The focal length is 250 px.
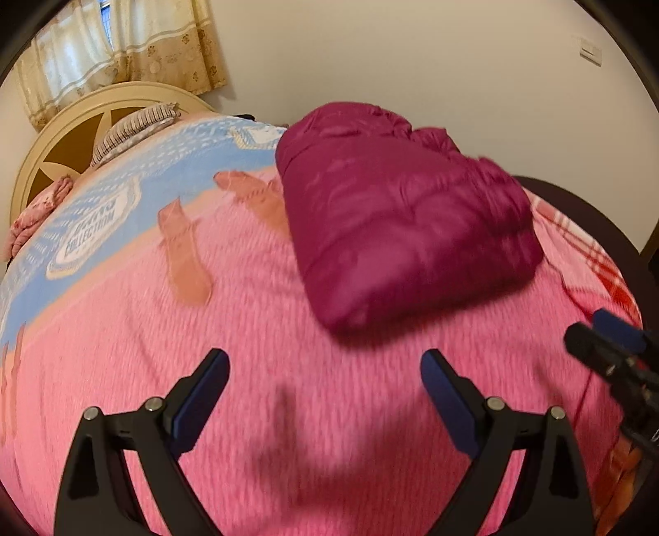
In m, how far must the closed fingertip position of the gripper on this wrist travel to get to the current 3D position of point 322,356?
0.03

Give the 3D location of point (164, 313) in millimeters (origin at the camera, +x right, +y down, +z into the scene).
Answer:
(-143, 30, 195)

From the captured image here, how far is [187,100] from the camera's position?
3.845ft

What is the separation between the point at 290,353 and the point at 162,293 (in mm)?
148

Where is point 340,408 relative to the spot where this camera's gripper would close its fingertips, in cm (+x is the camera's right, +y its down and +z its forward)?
(1.1, 4.2, 0.6)

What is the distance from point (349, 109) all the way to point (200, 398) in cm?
30.4

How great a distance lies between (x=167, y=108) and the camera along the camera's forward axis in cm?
98.7

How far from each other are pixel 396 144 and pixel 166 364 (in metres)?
0.26

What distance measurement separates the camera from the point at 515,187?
13.6 centimetres

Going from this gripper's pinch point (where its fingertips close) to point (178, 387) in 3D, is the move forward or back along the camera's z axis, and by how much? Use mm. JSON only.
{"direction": "back", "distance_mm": 55}

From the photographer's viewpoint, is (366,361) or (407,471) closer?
(407,471)

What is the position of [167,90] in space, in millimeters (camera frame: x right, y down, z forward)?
(-995, -1220, 1042)

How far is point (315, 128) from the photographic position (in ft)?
0.76

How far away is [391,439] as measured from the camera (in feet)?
0.40

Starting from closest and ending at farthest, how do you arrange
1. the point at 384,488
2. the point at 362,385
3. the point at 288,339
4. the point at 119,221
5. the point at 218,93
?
the point at 384,488 → the point at 362,385 → the point at 288,339 → the point at 119,221 → the point at 218,93

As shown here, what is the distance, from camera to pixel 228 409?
0.14 metres

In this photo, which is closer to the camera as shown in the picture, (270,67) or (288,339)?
(288,339)

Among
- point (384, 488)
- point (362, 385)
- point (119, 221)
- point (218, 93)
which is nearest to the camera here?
point (384, 488)

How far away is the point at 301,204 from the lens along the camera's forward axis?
17.8 centimetres

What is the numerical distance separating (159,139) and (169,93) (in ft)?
2.34

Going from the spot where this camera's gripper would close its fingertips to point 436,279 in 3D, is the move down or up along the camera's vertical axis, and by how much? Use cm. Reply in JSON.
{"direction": "up", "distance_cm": 3.5}

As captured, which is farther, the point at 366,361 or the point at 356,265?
the point at 366,361

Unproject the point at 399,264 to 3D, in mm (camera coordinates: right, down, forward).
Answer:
(39, -7, 123)

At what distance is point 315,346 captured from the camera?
0.16 metres

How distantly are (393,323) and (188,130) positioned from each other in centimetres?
98.5

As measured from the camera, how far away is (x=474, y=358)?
141 mm

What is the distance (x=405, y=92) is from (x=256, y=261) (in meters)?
1.19
